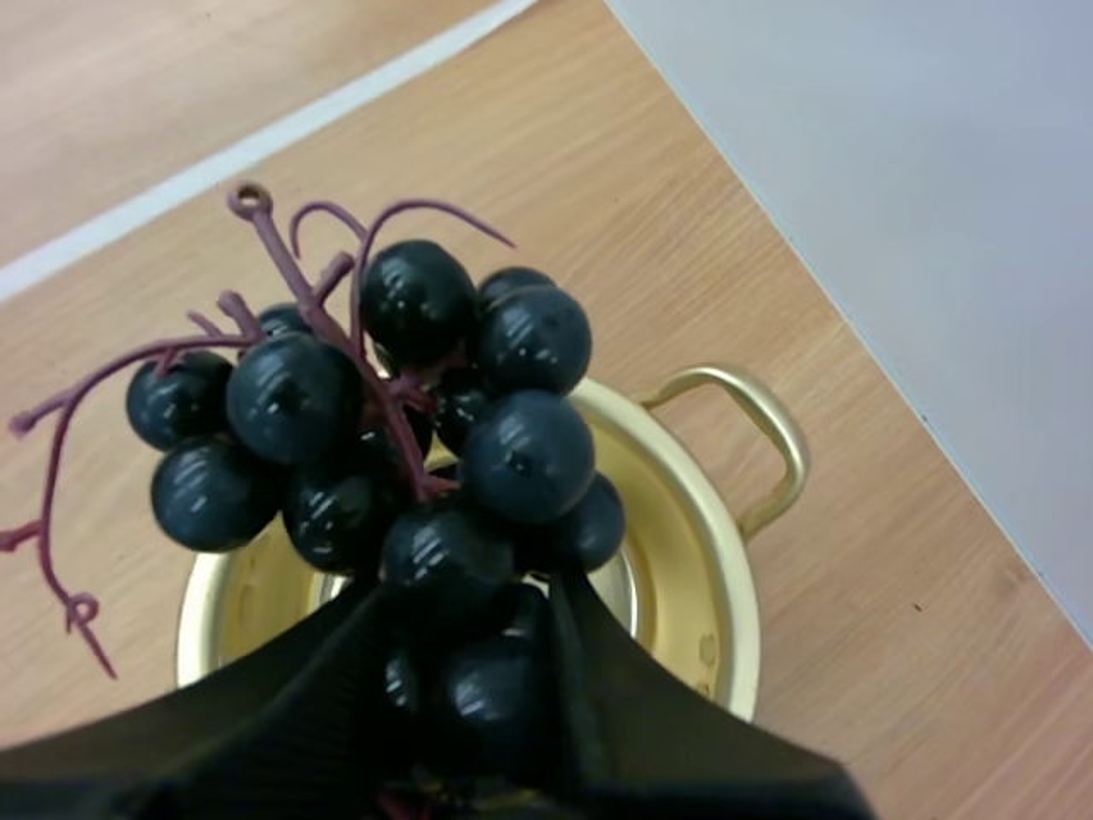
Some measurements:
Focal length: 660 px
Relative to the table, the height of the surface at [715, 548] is 75 millimetres.
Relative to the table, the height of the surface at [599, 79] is 0 millimetres.
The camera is 268 millimetres above the table.
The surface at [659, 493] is 70 millimetres above the table.
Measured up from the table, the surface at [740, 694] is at 76 millimetres.
